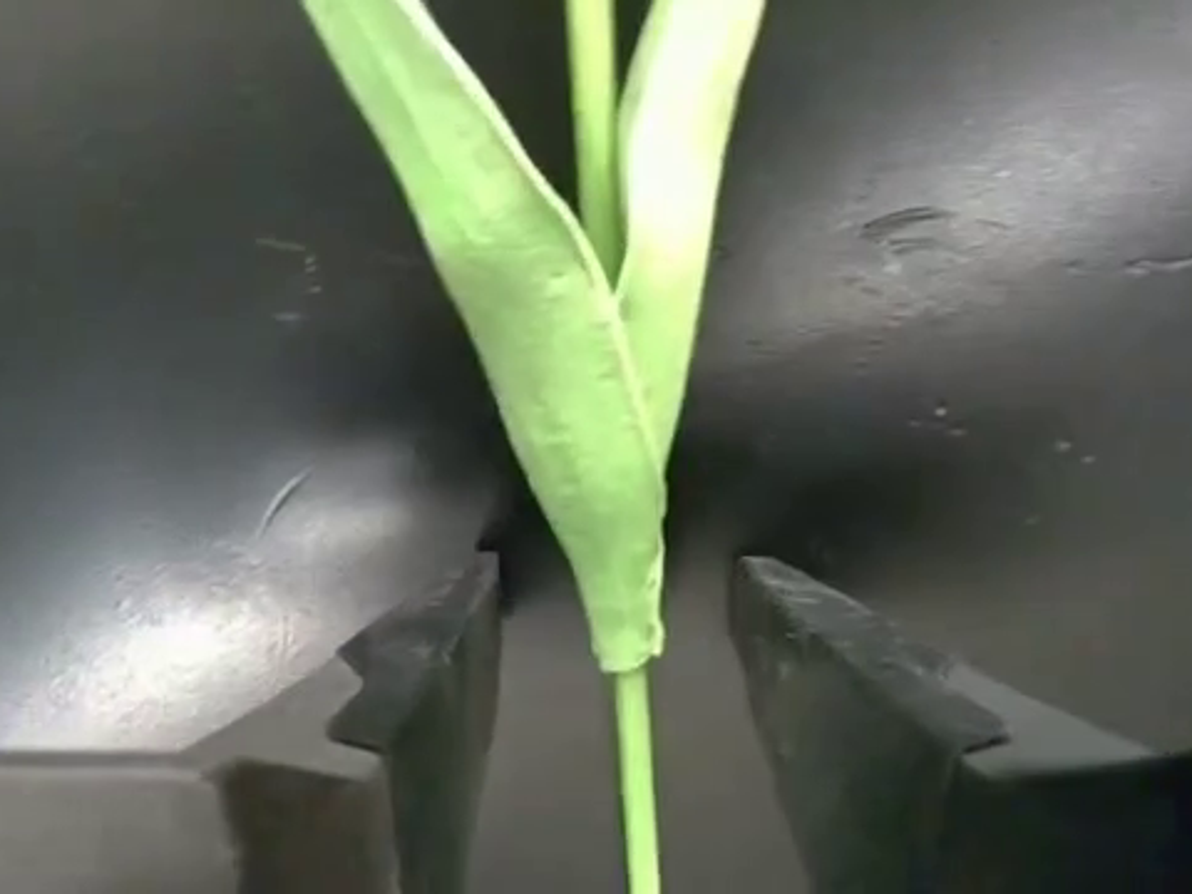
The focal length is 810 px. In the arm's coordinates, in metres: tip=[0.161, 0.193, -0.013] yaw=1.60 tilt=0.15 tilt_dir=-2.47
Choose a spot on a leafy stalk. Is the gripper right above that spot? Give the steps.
Leafy stalk: pixel (614, 425)
Where the gripper would land: (633, 594)
Error right in the image ≈ -0.002 m
Error up in the image ≈ 0.025 m
Image right, in the arm's axes = (cos(yaw), sin(yaw)) = (cos(1.60), sin(1.60)) = (-0.029, 1.000)
Image up, in the arm's axes = (-sin(yaw), cos(yaw)) = (-1.000, -0.029)
Move = error right · image right + error up · image up = -0.002 · (-0.029, 1.000) + 0.025 · (-1.000, -0.029) = (-0.025, -0.003) m
Goal = tip + move = (0.161, 0.193) + (-0.025, -0.003) = (0.136, 0.190) m
Length of the move = √((-0.025)² + (-0.003)²) = 0.025 m
Lined up (within 0.02 m)? 0.025 ≥ 0.02, so no
